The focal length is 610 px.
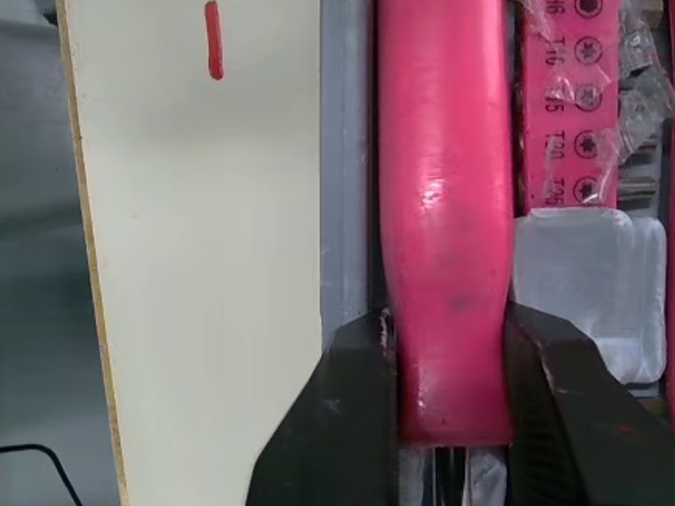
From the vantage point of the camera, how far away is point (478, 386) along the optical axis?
0.282 ft

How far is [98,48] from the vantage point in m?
0.14

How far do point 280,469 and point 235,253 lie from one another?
0.07m

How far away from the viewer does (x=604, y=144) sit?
9.9 centimetres

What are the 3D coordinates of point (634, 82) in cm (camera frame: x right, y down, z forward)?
(5.0, -2.9, 10.0)

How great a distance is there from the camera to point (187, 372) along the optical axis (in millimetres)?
136

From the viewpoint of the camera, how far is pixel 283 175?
0.13 meters

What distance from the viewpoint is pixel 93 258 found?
142 mm

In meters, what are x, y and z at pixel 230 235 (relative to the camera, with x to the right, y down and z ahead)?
(-0.023, -0.004, 0.133)

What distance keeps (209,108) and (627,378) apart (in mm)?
99

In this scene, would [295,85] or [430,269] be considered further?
[295,85]

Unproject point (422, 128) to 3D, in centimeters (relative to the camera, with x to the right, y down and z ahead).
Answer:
(1.3, -1.9, 9.2)

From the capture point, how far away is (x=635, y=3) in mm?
101

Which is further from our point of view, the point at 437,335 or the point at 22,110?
the point at 22,110

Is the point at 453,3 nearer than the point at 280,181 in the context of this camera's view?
Yes

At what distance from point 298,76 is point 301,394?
78mm

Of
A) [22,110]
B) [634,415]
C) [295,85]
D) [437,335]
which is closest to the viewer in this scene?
[634,415]

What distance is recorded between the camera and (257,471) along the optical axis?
0.208 ft

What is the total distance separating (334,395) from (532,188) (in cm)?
5.2

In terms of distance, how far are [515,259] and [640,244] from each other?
2.2 cm

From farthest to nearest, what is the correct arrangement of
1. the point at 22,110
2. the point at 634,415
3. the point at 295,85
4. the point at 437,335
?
1. the point at 22,110
2. the point at 295,85
3. the point at 437,335
4. the point at 634,415

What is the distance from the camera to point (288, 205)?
0.425 ft
